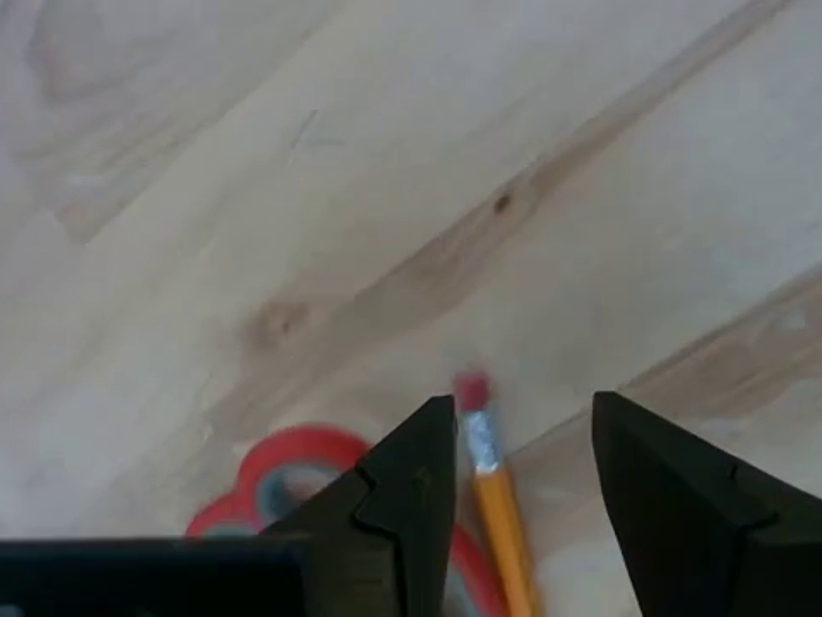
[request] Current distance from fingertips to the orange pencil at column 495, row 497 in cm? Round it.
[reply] 3
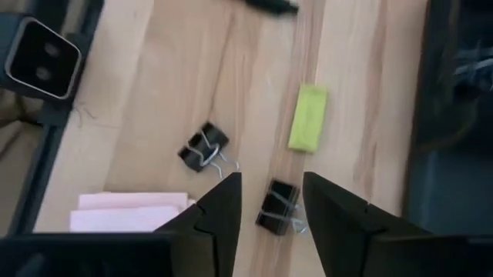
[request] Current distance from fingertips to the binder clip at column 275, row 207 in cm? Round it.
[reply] 6
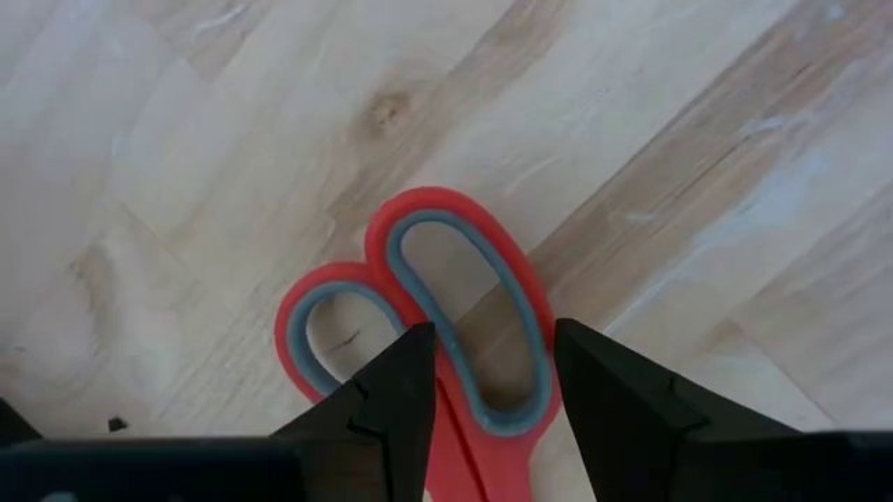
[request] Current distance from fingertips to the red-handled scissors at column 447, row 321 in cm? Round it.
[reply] 2
